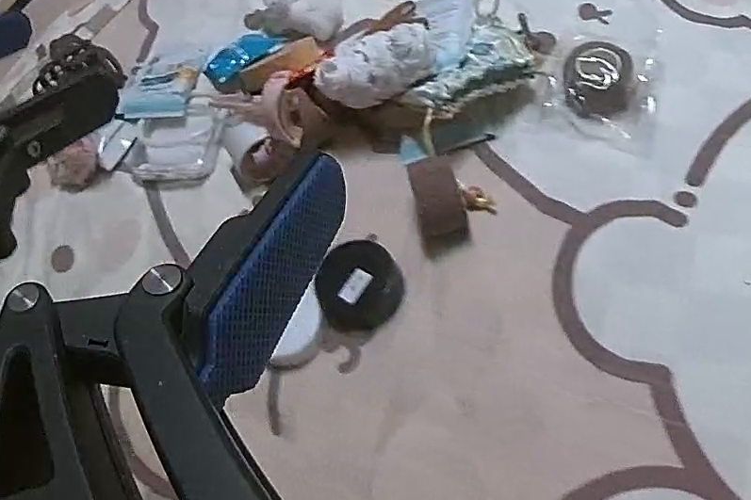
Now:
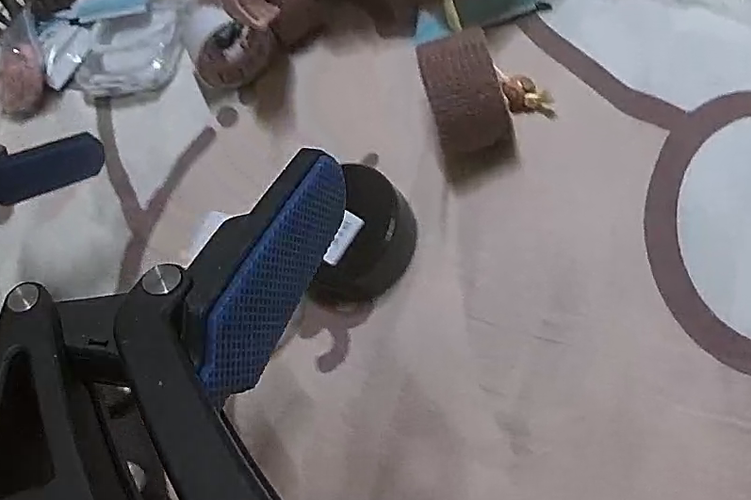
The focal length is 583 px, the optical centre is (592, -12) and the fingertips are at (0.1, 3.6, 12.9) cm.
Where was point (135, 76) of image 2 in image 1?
[181, 168]
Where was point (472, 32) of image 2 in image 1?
[442, 158]
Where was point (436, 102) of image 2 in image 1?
[419, 203]
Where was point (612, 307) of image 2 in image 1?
[529, 332]
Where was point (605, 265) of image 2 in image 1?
[525, 306]
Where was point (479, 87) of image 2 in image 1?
[447, 195]
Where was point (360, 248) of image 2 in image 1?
[368, 295]
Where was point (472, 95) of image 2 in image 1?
[443, 200]
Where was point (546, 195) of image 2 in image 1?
[490, 263]
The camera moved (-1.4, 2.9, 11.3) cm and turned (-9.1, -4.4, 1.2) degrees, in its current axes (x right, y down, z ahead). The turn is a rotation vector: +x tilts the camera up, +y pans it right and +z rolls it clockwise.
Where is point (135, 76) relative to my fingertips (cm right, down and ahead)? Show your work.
Match in image 1: (181, 168)
Lens distortion: noticeable, but triangulation still works here
With the camera's turn undone = (181, 168) rotated by (9.1, 4.4, -1.2) degrees = (260, 72)
Disparity in x = 260 - 135 = 125 px
Pixels from centre = 260 - 592 = -332 px
Depth = (focal length * move right - pixels from centre * move ahead) / disparity = (583 * (-1.4) - (-332) * 11.3) / 125 = (-816.2 - (-3751.6)) / 125 = 2935.4 / 125 = 23.5 cm
Right of the camera ≈ -24.1 cm
Down from the camera ≈ 4.6 cm
Offset = (right, down, depth) - fingertips = (-24.1, 4.6, 23.5) - (0.1, 3.6, 12.9) = (-24.2, 1.0, 10.6) cm
Between the fingers? no
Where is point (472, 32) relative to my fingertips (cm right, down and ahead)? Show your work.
Match in image 1: (442, 158)
Lens distortion: too large to triangulate
Depth ≈ 20.1 cm
Right of the camera = (x - centre x) * depth / focal length = (472 - 592) * 20.1 / 583 = -4.1 cm
Down from the camera = (y - centre y) * depth / focal length = (32 - (-12)) * 20.1 / 583 = 1.5 cm
Offset = (right, down, depth) - fingertips = (-4.1, 1.5, 20.1) - (0.1, 3.6, 12.9) = (-4.2, -2.1, 7.2) cm
Between the fingers? no
